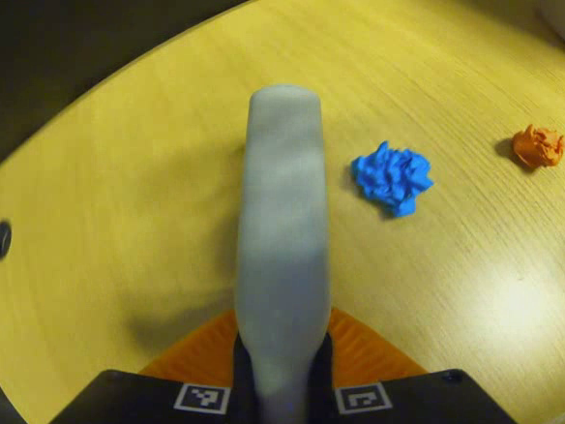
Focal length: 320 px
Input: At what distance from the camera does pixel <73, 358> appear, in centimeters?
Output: 17.3 centimeters
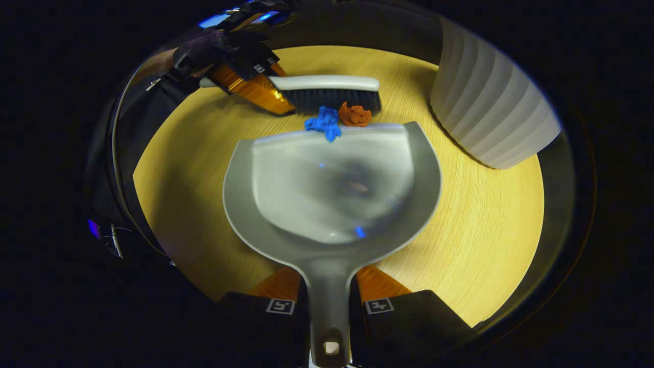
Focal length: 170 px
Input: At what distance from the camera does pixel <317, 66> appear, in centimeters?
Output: 24.8 centimeters
